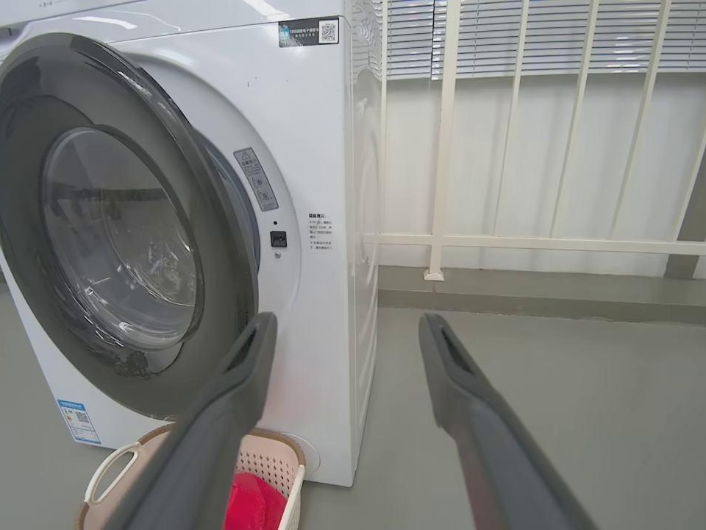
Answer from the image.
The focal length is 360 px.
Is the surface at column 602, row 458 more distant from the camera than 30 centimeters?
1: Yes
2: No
1
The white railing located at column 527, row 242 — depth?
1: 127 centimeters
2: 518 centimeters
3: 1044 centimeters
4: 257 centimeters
1
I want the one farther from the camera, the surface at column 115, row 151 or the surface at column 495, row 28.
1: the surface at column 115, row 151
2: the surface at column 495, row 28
2
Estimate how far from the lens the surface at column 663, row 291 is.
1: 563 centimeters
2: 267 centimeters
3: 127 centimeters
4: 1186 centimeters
3
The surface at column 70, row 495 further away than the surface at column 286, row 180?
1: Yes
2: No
1
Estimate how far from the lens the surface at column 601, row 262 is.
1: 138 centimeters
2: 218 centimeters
1
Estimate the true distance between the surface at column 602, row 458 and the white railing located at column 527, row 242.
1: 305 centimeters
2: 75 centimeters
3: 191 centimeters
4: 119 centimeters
2
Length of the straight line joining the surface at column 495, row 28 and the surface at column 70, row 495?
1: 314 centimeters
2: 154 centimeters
2
